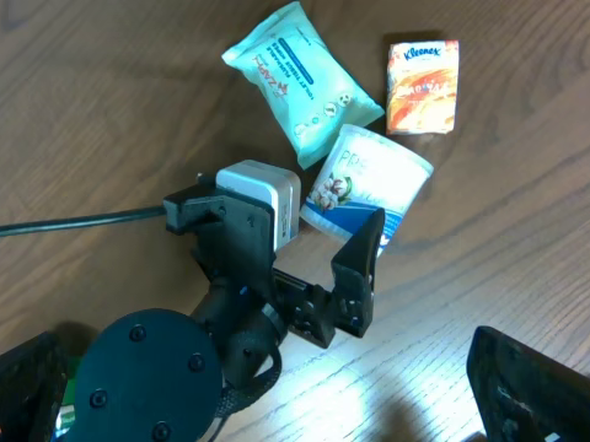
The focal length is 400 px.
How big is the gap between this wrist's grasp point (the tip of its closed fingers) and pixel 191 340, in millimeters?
74

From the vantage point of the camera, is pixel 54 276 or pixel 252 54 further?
pixel 54 276

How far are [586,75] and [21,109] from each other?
54.5 cm

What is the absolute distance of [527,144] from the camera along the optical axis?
1.168 ft

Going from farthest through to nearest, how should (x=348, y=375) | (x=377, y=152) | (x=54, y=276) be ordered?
(x=54, y=276) → (x=348, y=375) → (x=377, y=152)

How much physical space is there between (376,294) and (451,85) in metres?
0.189

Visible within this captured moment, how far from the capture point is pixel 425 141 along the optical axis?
365mm

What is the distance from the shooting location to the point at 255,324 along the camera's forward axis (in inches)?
9.25

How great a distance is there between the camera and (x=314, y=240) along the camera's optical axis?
0.381 m

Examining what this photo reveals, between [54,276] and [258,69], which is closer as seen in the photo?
[258,69]

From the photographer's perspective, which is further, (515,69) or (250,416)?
(250,416)

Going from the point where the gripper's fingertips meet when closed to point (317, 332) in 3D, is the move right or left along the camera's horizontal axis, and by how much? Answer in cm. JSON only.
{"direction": "right", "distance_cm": 2.3}

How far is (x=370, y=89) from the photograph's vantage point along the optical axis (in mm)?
368

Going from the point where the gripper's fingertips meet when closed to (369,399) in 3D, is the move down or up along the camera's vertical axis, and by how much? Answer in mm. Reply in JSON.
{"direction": "down", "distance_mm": 134}

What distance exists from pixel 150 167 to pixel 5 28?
0.765ft

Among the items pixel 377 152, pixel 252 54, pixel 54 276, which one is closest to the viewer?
pixel 377 152

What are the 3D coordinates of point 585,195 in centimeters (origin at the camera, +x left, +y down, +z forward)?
(-24.2, -2.1, 35.3)

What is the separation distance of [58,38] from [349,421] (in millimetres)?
492

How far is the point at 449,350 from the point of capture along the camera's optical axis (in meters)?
0.371

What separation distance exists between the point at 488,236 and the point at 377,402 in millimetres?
182

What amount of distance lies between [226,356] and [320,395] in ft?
0.652

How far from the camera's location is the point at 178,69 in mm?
389

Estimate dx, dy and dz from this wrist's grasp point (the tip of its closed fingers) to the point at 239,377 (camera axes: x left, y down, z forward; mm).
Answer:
(23, 54, 130)

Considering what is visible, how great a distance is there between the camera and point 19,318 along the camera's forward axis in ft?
1.387

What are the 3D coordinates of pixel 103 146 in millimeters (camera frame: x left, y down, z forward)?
(201, -78, 402)

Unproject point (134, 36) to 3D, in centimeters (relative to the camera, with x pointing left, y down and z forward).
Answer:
(16.4, -18.9, 39.3)

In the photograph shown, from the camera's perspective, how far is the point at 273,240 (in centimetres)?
22.1
